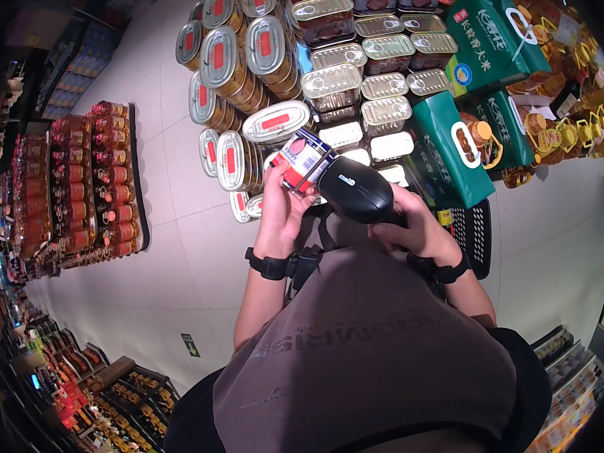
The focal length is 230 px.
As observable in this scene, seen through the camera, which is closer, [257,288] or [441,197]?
[257,288]

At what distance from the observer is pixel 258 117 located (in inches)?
17.45

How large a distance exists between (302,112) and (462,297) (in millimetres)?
444

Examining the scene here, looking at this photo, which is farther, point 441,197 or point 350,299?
point 441,197

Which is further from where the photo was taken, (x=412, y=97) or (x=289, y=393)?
(x=412, y=97)

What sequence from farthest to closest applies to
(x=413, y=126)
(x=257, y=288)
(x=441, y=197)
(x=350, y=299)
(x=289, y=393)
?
1. (x=441, y=197)
2. (x=413, y=126)
3. (x=257, y=288)
4. (x=350, y=299)
5. (x=289, y=393)

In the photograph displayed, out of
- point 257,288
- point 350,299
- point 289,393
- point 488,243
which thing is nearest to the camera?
point 289,393

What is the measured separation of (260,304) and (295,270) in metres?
0.08

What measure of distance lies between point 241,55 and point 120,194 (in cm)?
182.0

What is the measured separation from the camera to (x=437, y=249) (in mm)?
272

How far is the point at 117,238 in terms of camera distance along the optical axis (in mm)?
1456

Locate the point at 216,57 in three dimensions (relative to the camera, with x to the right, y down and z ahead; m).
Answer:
(-0.143, -0.289, 0.299)

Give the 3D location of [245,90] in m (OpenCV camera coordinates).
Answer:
(-0.099, -0.243, 0.354)

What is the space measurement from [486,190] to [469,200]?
0.05 meters

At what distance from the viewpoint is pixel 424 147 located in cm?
45.3

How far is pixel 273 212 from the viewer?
33.3cm

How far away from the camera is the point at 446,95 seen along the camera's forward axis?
1.163 ft

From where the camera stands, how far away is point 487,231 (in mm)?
821

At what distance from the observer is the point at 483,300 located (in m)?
0.28

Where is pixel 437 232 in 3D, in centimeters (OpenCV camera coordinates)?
(18.0, 0.8, 26.9)

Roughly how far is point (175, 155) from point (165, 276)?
1.07 metres

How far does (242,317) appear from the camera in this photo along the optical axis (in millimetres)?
357

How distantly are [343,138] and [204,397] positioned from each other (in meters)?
0.53
